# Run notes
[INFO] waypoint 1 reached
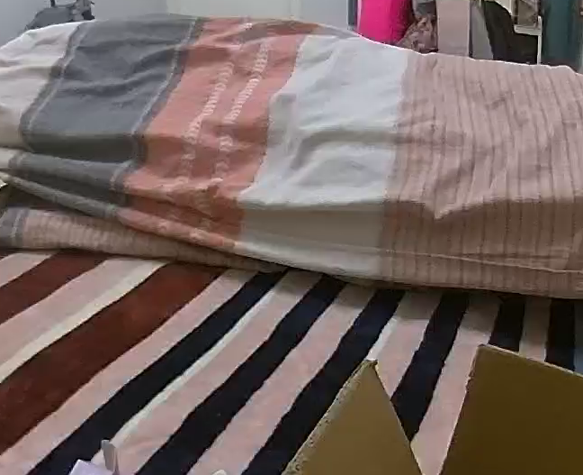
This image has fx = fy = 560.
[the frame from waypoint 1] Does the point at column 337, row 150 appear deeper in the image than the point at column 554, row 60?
no
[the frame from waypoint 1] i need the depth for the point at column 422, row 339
Looks like 542 mm.
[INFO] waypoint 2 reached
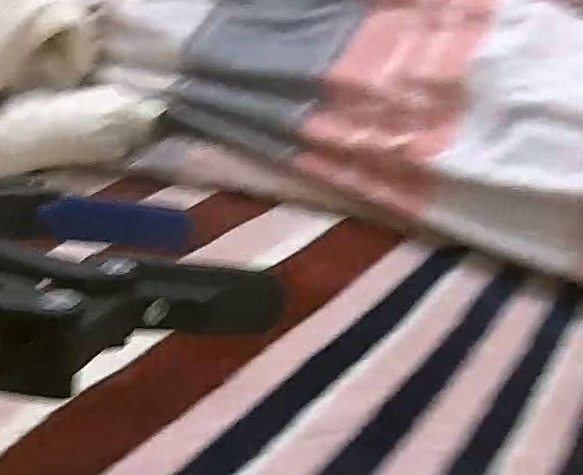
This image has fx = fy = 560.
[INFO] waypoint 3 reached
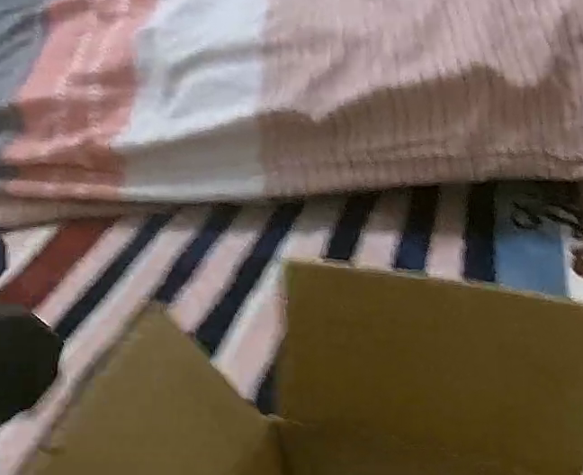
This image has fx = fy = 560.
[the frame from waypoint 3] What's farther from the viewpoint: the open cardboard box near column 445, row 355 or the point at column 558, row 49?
I think the point at column 558, row 49.
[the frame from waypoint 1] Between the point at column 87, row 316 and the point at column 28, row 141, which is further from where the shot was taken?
The point at column 28, row 141, it's more distant.
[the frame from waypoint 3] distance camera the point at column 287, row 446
About 222 mm from the camera.
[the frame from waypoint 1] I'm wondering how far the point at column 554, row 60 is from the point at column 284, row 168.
I get 2393 mm.
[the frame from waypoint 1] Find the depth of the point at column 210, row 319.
That's 559 mm.
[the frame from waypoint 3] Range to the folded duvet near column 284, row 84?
Approximately 533 mm.
